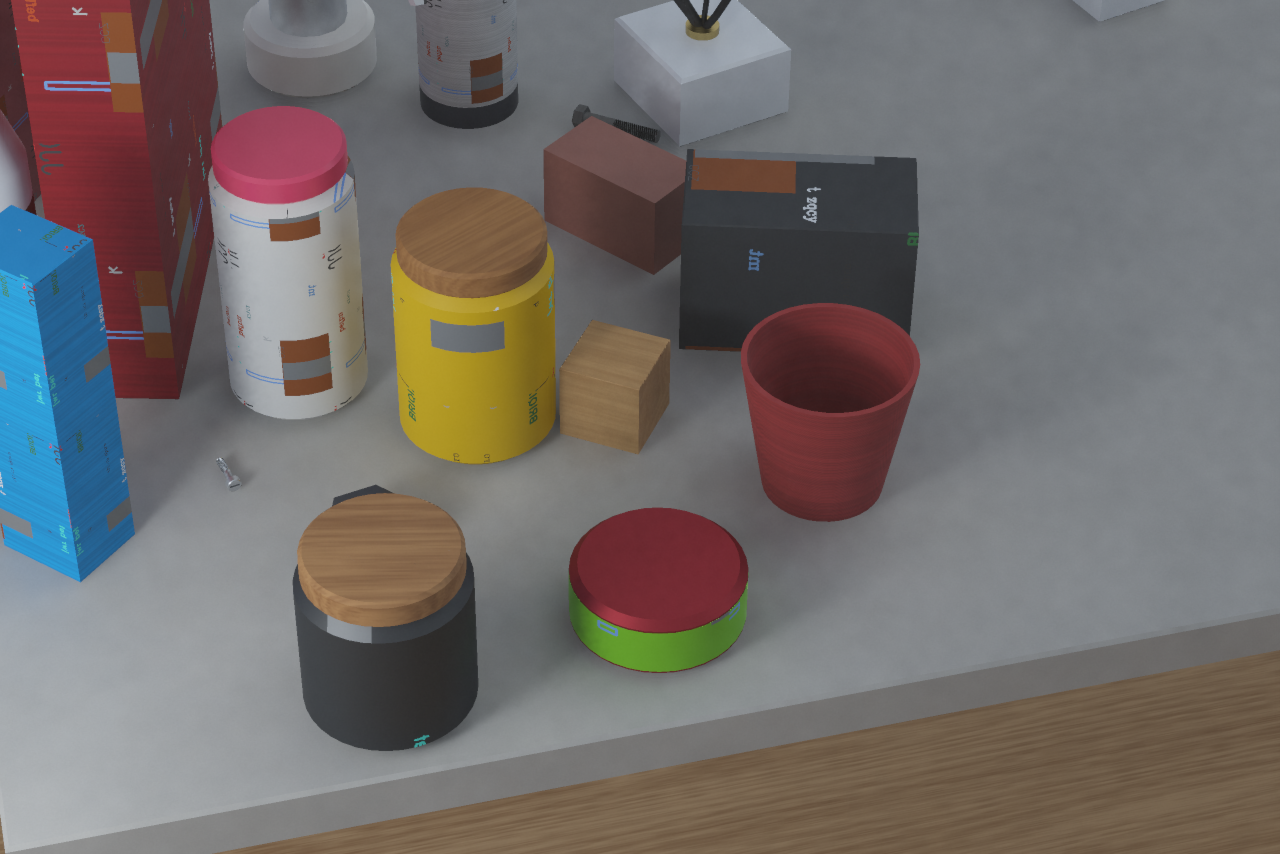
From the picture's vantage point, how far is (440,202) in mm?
1428

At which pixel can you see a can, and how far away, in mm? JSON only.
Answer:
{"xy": [658, 590], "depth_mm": 1347}

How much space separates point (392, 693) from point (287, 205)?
0.856ft

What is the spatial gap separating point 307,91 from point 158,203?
29.2 centimetres

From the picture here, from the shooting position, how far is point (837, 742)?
7.983 feet

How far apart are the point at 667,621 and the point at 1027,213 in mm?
420

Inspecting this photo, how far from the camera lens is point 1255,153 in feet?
5.51

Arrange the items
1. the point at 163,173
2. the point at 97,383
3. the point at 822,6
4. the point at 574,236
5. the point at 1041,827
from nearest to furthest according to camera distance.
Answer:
the point at 97,383
the point at 163,173
the point at 574,236
the point at 822,6
the point at 1041,827

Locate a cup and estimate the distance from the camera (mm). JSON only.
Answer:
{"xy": [827, 378], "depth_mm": 1459}

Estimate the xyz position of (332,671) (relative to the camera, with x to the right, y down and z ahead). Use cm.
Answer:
(-13.7, 10.9, 128.3)

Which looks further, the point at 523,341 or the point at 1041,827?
the point at 1041,827

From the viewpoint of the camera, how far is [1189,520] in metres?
1.44

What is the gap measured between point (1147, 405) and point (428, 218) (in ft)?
1.28

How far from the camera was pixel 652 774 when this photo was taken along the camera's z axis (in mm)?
2404

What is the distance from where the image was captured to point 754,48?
1.67m

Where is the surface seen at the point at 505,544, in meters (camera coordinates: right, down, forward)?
(-0.066, 0.058, 1.421)

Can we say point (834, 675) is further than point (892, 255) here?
No

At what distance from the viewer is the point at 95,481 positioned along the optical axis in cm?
137.6

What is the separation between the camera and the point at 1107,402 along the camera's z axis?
1.51 m
